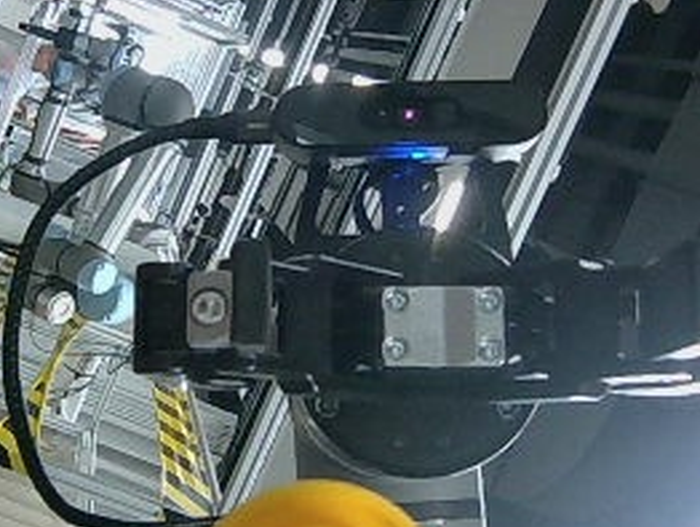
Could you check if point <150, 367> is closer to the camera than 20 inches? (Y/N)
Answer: Y
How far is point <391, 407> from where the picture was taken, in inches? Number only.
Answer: 13.8
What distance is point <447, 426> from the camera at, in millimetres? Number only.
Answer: 350
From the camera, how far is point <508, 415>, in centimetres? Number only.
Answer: 34.7
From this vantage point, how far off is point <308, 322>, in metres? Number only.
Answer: 0.304
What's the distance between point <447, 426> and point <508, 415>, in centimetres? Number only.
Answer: 1.7
